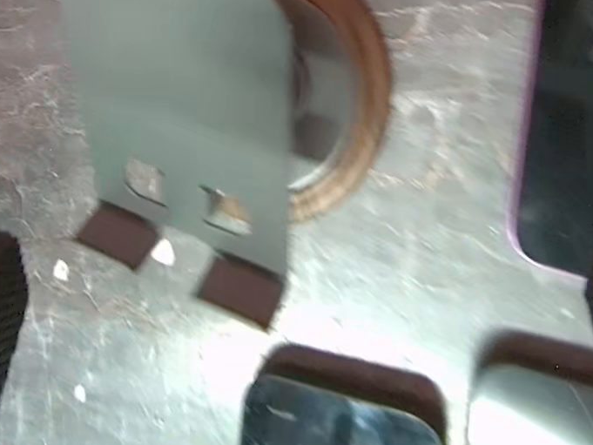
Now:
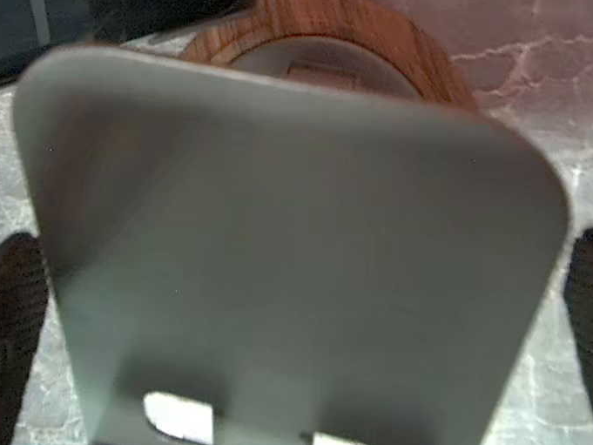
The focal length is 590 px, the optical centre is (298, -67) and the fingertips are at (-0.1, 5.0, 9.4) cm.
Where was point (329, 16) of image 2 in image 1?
out of view
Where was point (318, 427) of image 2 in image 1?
[208, 182]
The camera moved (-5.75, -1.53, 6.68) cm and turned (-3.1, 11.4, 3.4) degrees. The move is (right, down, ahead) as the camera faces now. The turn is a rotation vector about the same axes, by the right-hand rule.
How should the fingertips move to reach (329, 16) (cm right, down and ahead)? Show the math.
Same point in image 1: out of view, so can't triangulate
Depth ≈ 15.7 cm
Right of the camera = (x − centre x) × depth / focal length = (329 − 298) × 15.7 / 590 = 0.8 cm
Down from the camera = (y − centre y) × depth / focal length = (16 − (-67)) × 15.7 / 590 = 2.2 cm
Offset = (right, down, depth) − fingertips = (0.8, 2.2, 15.7) − (-0.1, 5.0, 9.4) = (0.9, -2.8, 6.3) cm
Between the fingers? no
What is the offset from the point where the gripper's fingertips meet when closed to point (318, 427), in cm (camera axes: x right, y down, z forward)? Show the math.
Same point in image 1: (208, 182)
Lens distortion: small
Without the rotation = (208, 182) rotated by (3.1, -11.4, -3.4) degrees = (101, 165)
Disparity in y = 165 − 427 = -262 px
Pixels from centre = 165 − (-67) = 232 px
Depth = (focal length × move down − pixels from centre × move ahead) / disparity = (590 × (-1.53) − 232 × 6.68) / (-262) = (-902.7 − 1549.76) / (-262) = -2452.46 / (-262) = 9.4 cm
Right of the camera ≈ 0.3 cm
Down from the camera ≈ 7.4 cm
Offset = (right, down, depth) − fingertips = (0.3, 7.4, 9.4) − (-0.1, 5.0, 9.4) = (0.4, 2.4, 0.0) cm
Between the fingers? no
